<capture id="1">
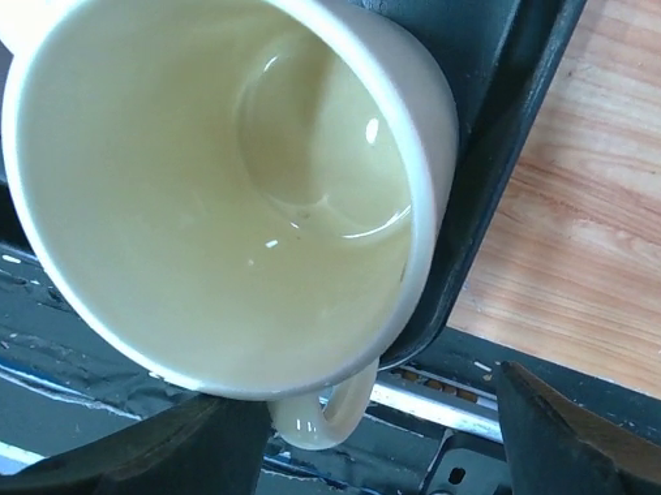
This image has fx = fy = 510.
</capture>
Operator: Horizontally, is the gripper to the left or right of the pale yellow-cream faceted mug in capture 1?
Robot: right
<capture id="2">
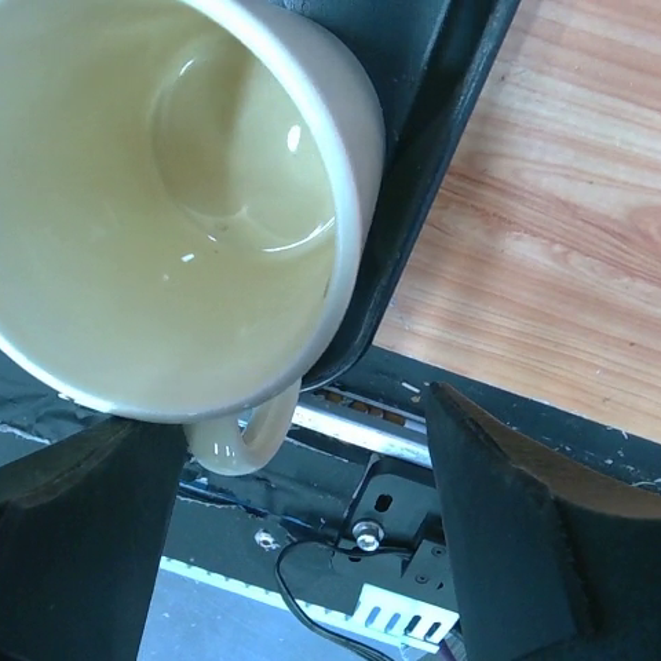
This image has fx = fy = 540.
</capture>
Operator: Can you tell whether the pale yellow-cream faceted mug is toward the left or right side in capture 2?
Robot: left
